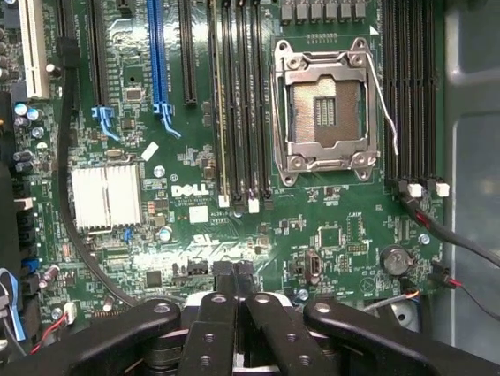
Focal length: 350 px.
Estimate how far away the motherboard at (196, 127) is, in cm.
25.2
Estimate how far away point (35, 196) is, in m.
0.25
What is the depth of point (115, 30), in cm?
23.9
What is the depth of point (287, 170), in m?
0.25
